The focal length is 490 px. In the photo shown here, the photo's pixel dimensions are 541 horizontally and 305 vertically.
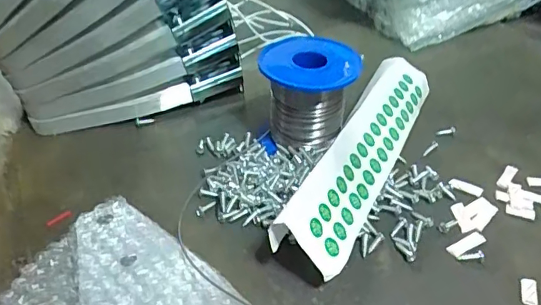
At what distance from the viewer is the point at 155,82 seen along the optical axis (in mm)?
359

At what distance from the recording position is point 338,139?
293 mm

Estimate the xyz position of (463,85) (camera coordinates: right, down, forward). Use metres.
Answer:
(0.168, -0.059, 0.426)

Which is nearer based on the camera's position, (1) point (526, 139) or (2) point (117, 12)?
(2) point (117, 12)

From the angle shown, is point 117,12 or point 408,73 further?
point 408,73

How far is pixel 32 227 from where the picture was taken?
0.286 meters

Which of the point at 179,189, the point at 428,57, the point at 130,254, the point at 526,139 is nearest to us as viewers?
the point at 130,254

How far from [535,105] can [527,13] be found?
17.5 cm

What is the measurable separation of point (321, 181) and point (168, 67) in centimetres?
16.0

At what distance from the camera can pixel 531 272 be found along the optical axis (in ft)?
0.842

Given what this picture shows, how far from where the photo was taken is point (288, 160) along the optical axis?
0.317 m

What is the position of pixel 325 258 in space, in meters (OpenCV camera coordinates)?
(0.027, 0.052, 0.240)

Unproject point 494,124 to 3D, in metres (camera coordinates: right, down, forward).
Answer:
(0.174, -0.022, 0.380)

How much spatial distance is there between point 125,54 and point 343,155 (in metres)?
0.169

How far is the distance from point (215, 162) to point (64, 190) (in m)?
0.098

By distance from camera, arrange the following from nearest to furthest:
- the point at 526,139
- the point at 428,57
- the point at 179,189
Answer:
the point at 179,189 → the point at 526,139 → the point at 428,57

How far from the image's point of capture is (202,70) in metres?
0.368

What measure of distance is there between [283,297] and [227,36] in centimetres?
20.0

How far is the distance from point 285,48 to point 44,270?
19.7cm

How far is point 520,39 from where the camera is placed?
1.594ft

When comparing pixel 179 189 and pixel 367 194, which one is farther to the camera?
pixel 179 189

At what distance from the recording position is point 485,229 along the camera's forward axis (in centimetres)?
28.2

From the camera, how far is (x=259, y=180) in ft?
1.003
